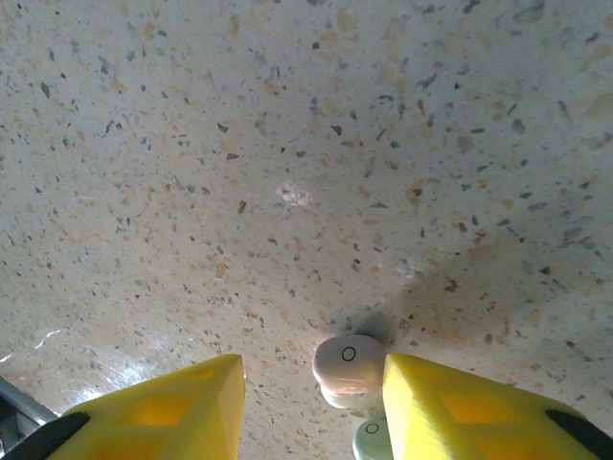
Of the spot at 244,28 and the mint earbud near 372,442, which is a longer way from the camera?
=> mint earbud near 372,442
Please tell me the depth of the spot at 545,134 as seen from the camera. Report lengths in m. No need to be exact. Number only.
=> 0.07
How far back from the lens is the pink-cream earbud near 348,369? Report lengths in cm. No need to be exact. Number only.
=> 10
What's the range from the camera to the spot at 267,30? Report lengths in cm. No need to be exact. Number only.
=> 8
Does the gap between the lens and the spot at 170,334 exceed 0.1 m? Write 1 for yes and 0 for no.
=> 1
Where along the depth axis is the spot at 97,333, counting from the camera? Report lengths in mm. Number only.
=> 163
